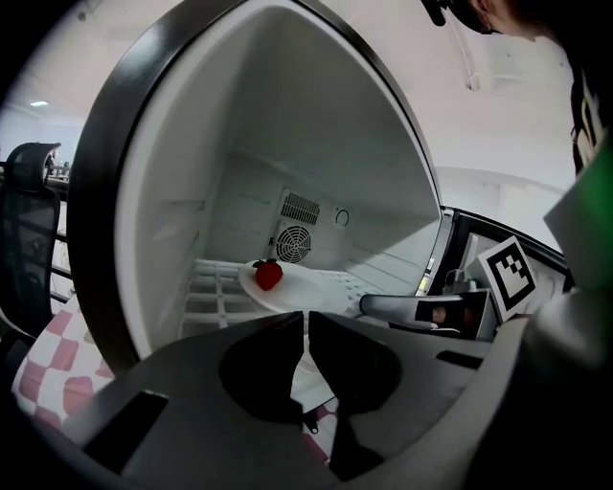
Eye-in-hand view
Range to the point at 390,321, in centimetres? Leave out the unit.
12.7

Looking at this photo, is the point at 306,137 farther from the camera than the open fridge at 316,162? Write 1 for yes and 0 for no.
0

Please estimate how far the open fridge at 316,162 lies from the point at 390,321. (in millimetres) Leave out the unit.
217

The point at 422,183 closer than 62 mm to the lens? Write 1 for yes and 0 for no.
0

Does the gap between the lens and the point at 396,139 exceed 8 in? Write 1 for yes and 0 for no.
0

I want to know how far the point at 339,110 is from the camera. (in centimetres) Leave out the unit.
8.6

